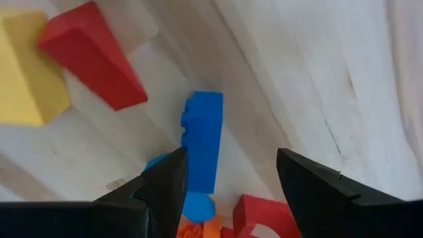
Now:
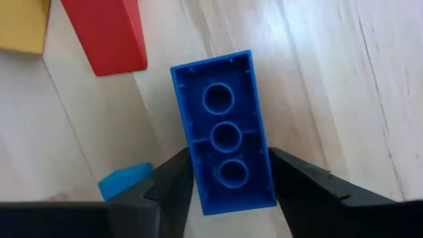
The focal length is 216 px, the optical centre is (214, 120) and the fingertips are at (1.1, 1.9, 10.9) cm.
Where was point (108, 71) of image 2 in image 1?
[122, 106]
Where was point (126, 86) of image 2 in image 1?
[138, 113]
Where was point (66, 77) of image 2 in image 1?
[95, 114]
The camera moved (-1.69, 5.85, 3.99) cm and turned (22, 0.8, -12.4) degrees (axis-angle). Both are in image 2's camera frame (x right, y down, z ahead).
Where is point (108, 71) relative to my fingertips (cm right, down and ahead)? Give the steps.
Match in image 1: (122, 106)
Lens distortion: small
Corrected for the turn = (122, 106) rotated by (-22, -0.8, 12.4) degrees = (112, 170)
Shift in y = 170 - 71 = 99 px
Pixels from centre = 170 - 120 = 50 px
Depth = (focal length * move down - pixels from centre * move ahead) / shift = (216 * 5.85 - 50 * 3.99) / 99 = (1263.6 - 199.5) / 99 = 1064.1 / 99 = 10.7 cm
Right of the camera = (x - centre x) * depth / focal length = (108 - 214) * 10.7 / 216 = -5.3 cm
Down from the camera = (y - centre y) * depth / focal length = (71 - 120) * 10.7 / 216 = -2.4 cm
From the fingertips = (right, down, depth) - fingertips = (-5.3, -2.4, 10.7) - (1.1, 1.9, 10.9) = (-6.4, -4.3, -0.2) cm
Between the fingers? no
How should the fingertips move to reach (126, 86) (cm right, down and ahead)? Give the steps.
Match in image 1: (138, 113)
Lens distortion: small
Corrected for the turn = (138, 113) rotated by (-22, -0.8, 12.4) degrees = (125, 181)
Shift in y = 181 - 86 = 95 px
Pixels from centre = 181 - 120 = 61 px
Depth = (focal length * move down - pixels from centre * move ahead) / shift = (216 * 5.85 - 61 * 3.99) / 95 = (1263.6 - 243.39) / 95 = 1020.21 / 95 = 10.7 cm
Right of the camera = (x - centre x) * depth / focal length = (126 - 214) * 10.7 / 216 = -4.4 cm
Down from the camera = (y - centre y) * depth / focal length = (86 - 120) * 10.7 / 216 = -1.7 cm
From the fingertips = (right, down, depth) - fingertips = (-4.4, -1.7, 10.7) - (1.1, 1.9, 10.9) = (-5.5, -3.6, -0.2) cm
Between the fingers? no
